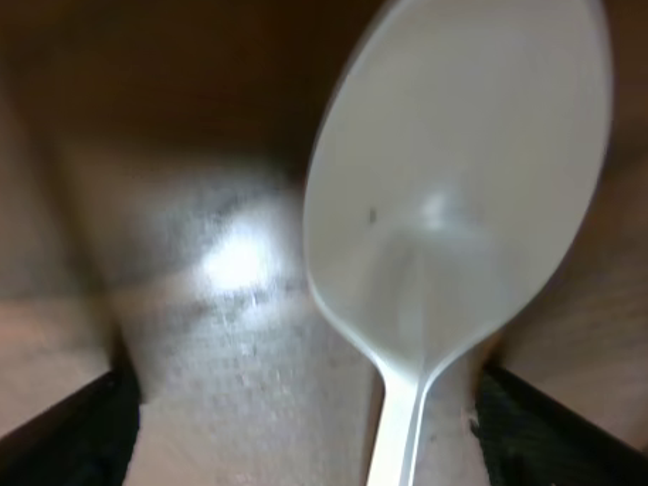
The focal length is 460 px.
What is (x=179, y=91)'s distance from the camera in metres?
0.061

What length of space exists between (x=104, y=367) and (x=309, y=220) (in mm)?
53

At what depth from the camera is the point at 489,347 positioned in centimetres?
9.1

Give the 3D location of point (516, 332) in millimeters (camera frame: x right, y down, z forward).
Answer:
(36, 17, 89)

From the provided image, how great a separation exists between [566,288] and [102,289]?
8.2 centimetres

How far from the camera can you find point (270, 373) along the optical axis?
92mm

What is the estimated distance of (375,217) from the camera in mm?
74

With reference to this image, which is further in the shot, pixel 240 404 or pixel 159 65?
pixel 240 404

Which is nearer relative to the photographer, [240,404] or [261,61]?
[261,61]

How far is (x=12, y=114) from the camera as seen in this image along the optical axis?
0.061m

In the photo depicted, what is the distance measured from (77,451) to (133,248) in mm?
33

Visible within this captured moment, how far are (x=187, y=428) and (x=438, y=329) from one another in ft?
0.193

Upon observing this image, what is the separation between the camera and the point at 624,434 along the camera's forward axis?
0.108 metres

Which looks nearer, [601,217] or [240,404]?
[601,217]

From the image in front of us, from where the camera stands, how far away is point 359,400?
9.8cm

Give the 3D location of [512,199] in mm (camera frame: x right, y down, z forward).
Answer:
(29, -7, 73)

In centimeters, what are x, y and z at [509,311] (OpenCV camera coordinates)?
(3.4, 1.2, 8.6)

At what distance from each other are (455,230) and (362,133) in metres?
0.023

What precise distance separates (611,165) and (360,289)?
0.043m

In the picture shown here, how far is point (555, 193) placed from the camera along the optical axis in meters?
0.073

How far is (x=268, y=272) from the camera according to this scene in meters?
0.078
